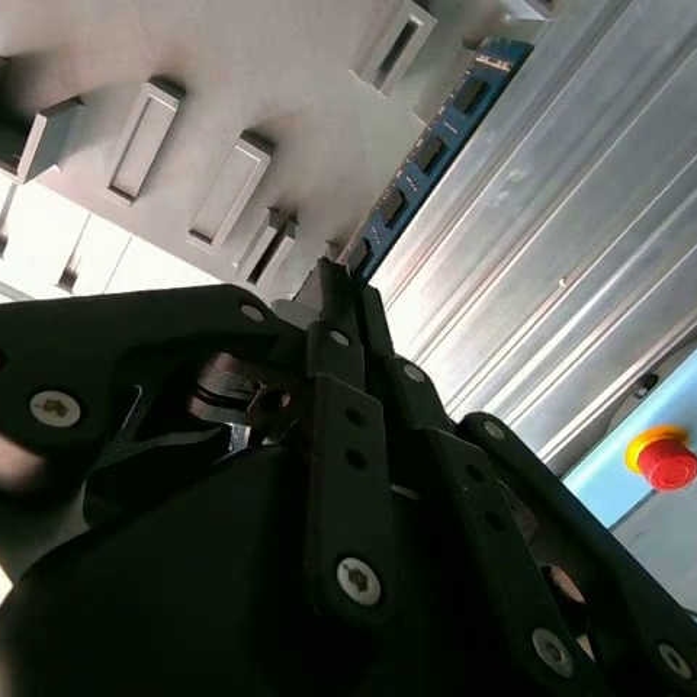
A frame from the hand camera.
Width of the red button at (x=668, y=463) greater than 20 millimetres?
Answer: Yes.
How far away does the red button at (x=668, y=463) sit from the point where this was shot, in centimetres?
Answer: It's roughly 31 centimetres from the lens.
